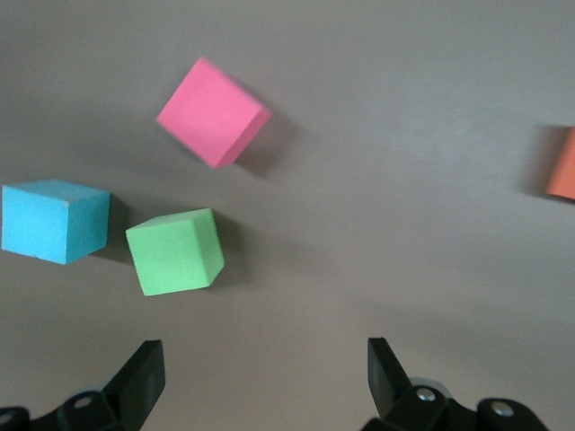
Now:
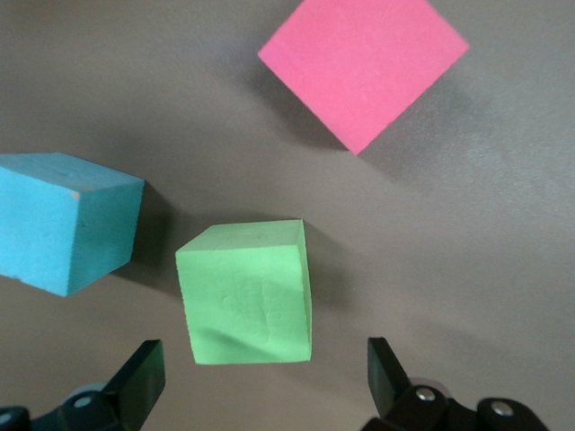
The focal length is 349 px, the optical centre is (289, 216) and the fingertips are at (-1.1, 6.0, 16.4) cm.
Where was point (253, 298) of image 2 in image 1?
[172, 252]
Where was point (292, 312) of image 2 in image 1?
[194, 258]
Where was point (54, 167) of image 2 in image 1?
[52, 188]
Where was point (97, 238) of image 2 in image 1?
[82, 229]
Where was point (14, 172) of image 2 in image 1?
[29, 193]
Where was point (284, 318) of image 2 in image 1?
[190, 262]
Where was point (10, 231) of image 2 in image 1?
[29, 228]
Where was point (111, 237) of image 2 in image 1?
[91, 228]
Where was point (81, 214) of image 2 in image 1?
[70, 214]
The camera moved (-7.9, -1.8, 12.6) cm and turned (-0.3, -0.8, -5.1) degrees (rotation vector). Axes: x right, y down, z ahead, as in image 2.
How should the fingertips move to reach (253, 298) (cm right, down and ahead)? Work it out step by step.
Same point in image 1: (172, 252)
Lens distortion: small
With the camera's turn undone = (172, 252) rotated by (0.3, 0.8, 5.1) degrees = (175, 240)
Parallax in x = 175 - 253 = -78 px
Pixels from centre = 175 - 289 = -114 px
Depth = (focal length × move right - pixels from centre × move ahead) / parallax = (349 × (-7.9) - (-114) × 12.6) / (-78) = (-2757.1 - (-1436.4)) / (-78) = -1320.7 / (-78) = 16.9 cm
Right of the camera = (x - centre x) × depth / focal length = (253 - 289) × 16.9 / 349 = -1.7 cm
Down from the camera = (y - centre y) × depth / focal length = (298 - 216) × 16.9 / 349 = 4.0 cm
From the fingertips = (right, down, depth) - fingertips = (-1.7, 4.0, 16.9) - (-1.1, 6.0, 16.4) = (-0.6, -2.0, 0.5) cm
Would closing now pinch that exact spot? no
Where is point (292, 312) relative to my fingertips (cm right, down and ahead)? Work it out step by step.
Same point in image 1: (194, 258)
Lens distortion: small
With the camera's turn undone = (194, 258) rotated by (0.3, 0.8, 5.1) degrees = (196, 248)
Parallax in x = 196 - 292 = -96 px
Pixels from centre = 196 - 289 = -93 px
Depth = (focal length × move right - pixels from centre × move ahead) / parallax = (349 × (-7.9) - (-93) × 12.6) / (-96) = (-2757.1 - (-1171.8)) / (-96) = -1585.3 / (-96) = 16.5 cm
Right of the camera = (x - centre x) × depth / focal length = (292 - 289) × 16.5 / 349 = 0.1 cm
Down from the camera = (y - centre y) × depth / focal length = (312 - 216) × 16.5 / 349 = 4.5 cm
From the fingertips = (right, down, depth) - fingertips = (0.1, 4.5, 16.5) - (-1.1, 6.0, 16.4) = (1.2, -1.5, 0.1) cm
Would closing now pinch that exact spot? maybe
